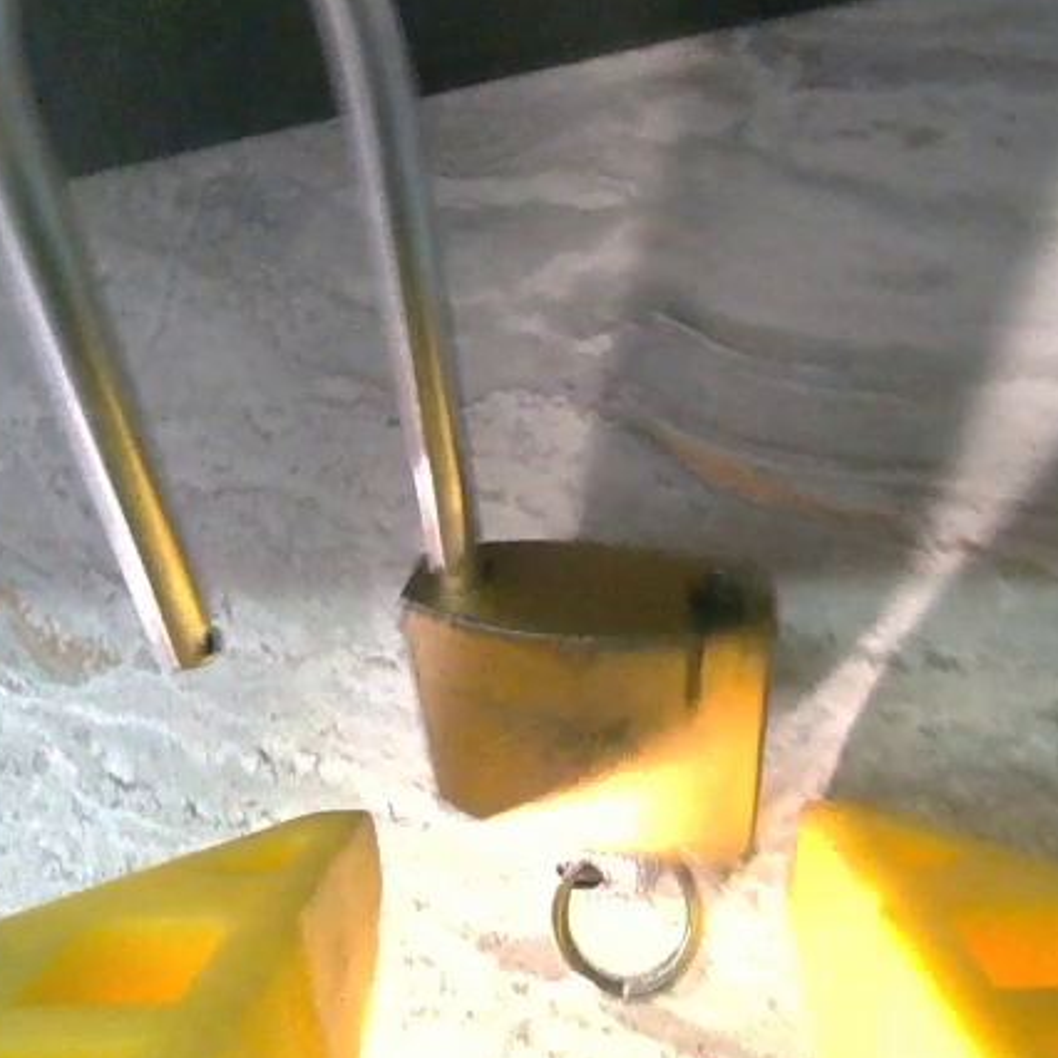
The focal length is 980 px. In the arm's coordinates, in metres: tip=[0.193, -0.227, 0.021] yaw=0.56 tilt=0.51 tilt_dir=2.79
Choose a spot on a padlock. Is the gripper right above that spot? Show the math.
Padlock: pixel (597, 694)
Spot straight below the gripper: (610, 830)
Offset right in the image ≈ 0.006 m
Offset up in the image ≈ 0.021 m
Image right, in the arm's axes = (cos(yaw), sin(yaw)) = (cos(0.56), sin(0.56)) = (0.847, 0.531)
Image up, in the arm's axes = (-sin(yaw), cos(yaw)) = (-0.531, 0.847)
Move = offset right × image right + offset up × image up = 0.006 × (0.847, 0.531) + 0.021 × (-0.531, 0.847) = (-0.006, 0.021) m
Target = tip + move = (0.193, -0.227) + (-0.006, 0.021) = (0.187, -0.206) m
Length of the move = √((-0.006)² + 0.021²) = 0.022 m
Lined up (within 0.02 m)? 0.022 ≥ 0.02, so no
